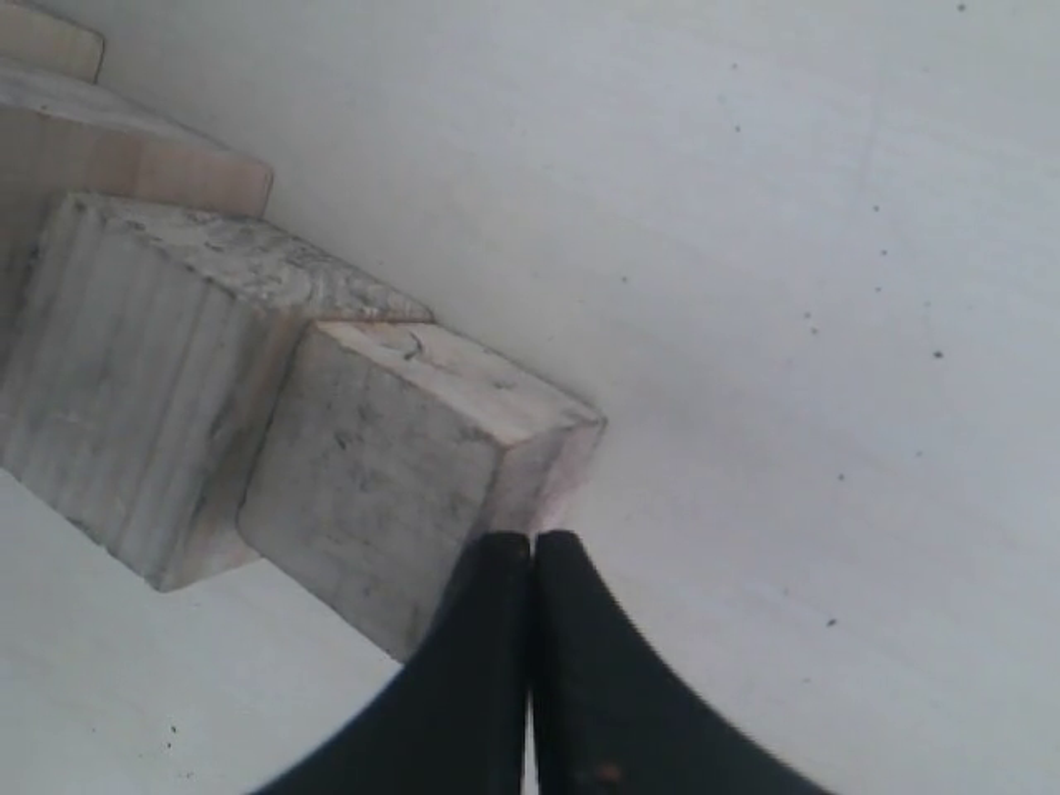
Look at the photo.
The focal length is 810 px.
Input: How wide is the smallest cube at column 396, row 481, so I know how far to open the claw?
A: 6.7 inches B: 1.6 inches C: 3.2 inches
Output: B: 1.6 inches
